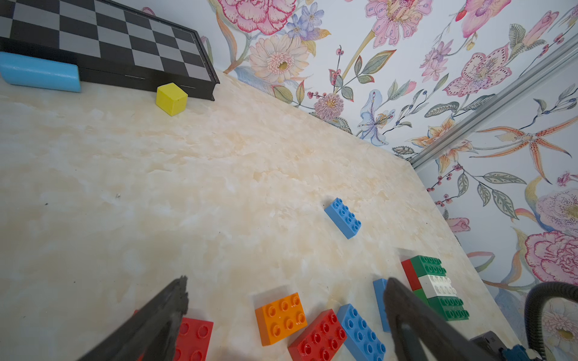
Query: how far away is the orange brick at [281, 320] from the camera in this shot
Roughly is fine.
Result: Approx. 21 cm
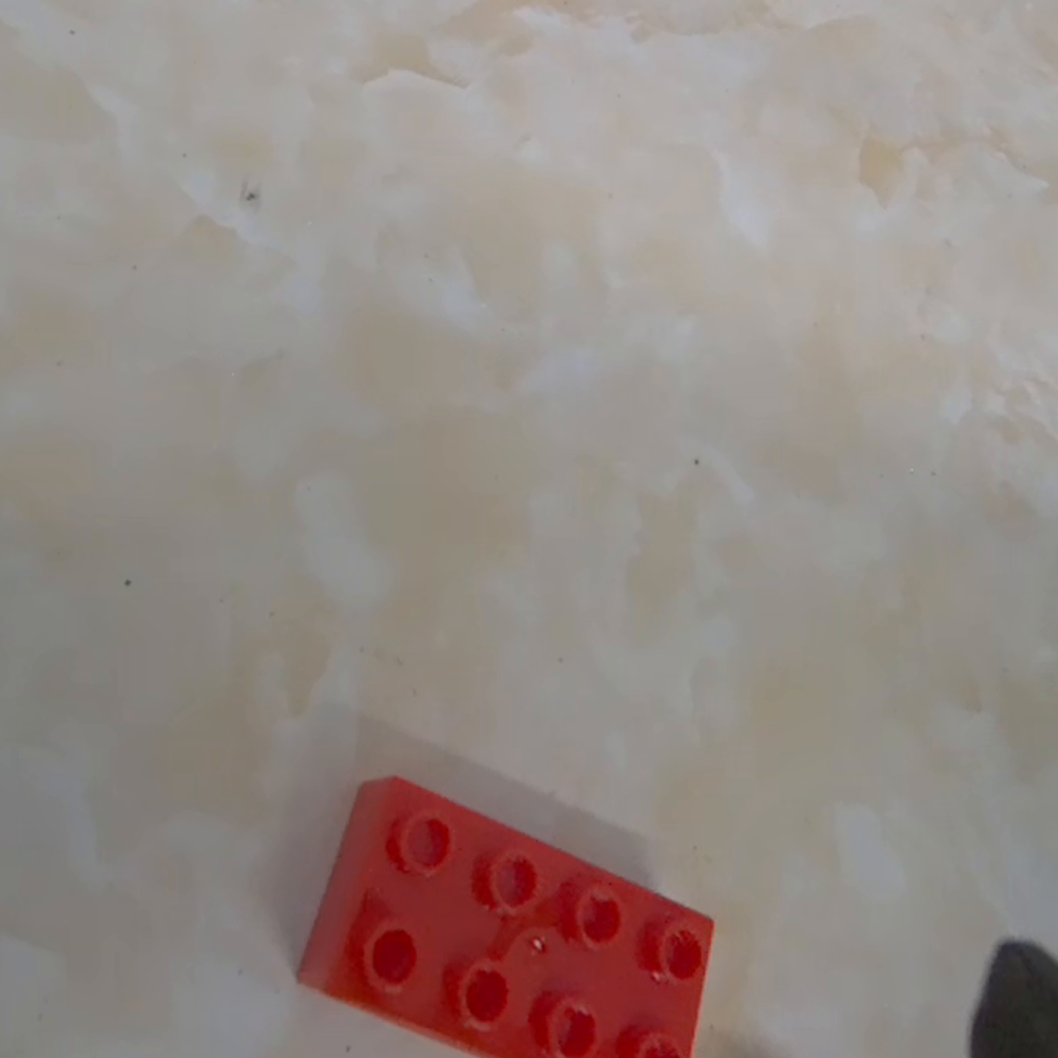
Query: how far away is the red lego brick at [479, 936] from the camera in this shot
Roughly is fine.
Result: Approx. 17 cm
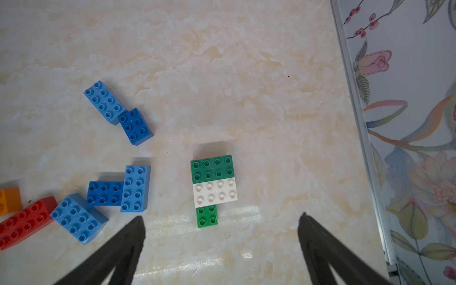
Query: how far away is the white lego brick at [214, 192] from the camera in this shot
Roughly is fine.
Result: Approx. 24 cm
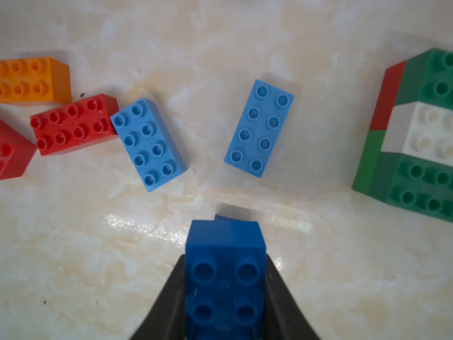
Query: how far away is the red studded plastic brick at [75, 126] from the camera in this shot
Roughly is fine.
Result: Approx. 16 cm
